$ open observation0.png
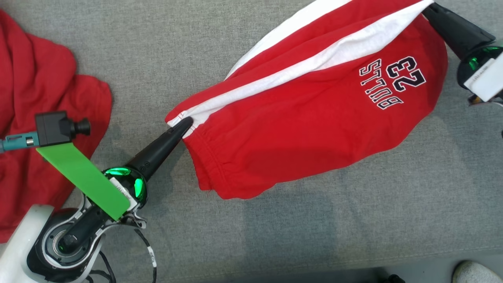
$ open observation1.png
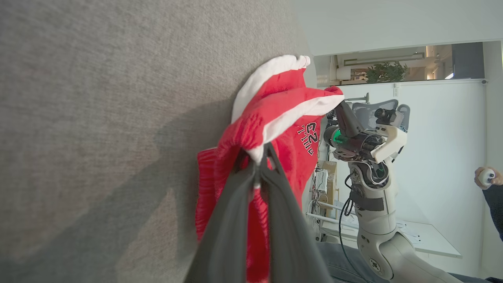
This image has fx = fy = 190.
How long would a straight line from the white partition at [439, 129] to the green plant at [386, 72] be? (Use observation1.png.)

155.3 centimetres

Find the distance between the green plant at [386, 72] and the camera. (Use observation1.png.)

380.4 centimetres

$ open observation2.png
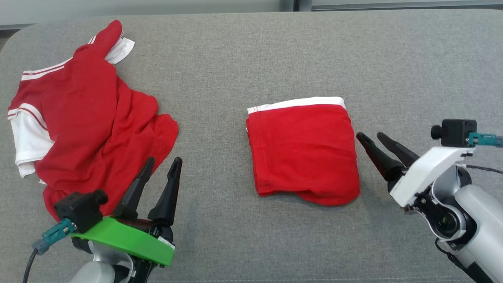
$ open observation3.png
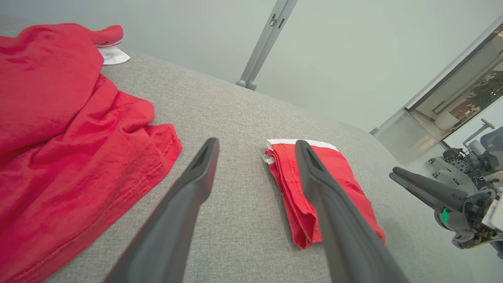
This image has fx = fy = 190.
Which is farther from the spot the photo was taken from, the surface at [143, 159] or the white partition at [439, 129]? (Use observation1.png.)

the white partition at [439, 129]

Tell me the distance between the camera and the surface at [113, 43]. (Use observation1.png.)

7.1 centimetres

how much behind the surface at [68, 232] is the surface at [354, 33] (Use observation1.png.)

81.9 centimetres

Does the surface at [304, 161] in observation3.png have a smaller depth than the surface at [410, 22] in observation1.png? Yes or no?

yes

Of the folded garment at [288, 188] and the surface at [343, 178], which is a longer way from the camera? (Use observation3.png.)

the surface at [343, 178]

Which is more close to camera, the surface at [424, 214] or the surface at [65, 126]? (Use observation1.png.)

the surface at [65, 126]

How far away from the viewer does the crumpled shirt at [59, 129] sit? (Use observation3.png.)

16.0 centimetres

